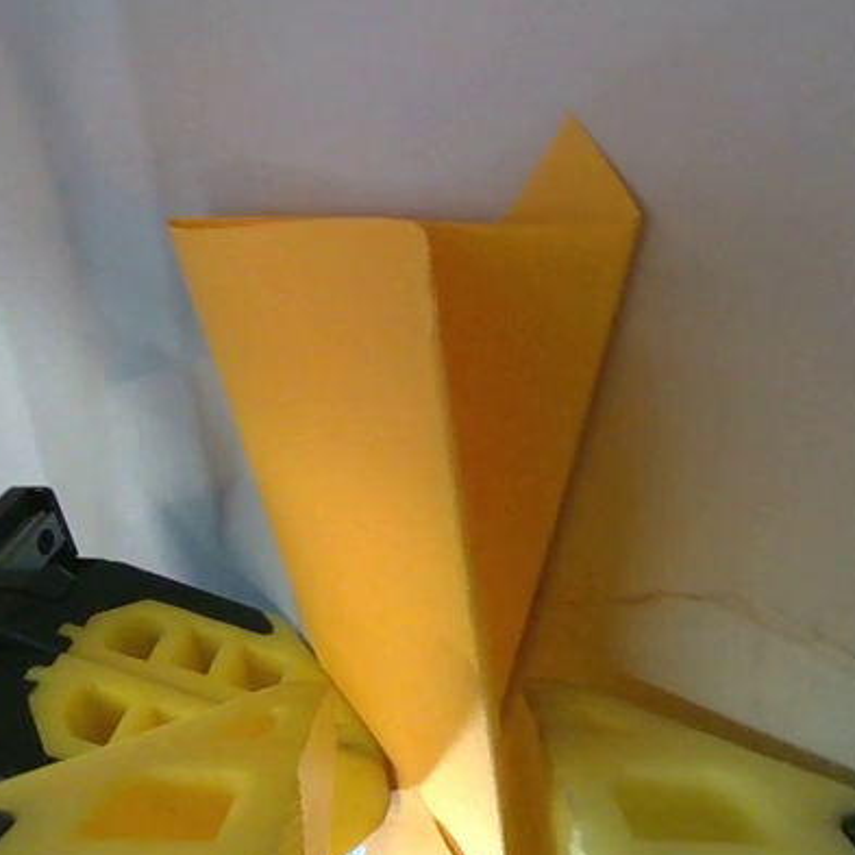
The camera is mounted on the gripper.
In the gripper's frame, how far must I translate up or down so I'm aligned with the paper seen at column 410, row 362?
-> up 3.8cm
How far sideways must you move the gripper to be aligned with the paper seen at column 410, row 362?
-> left 0.2cm
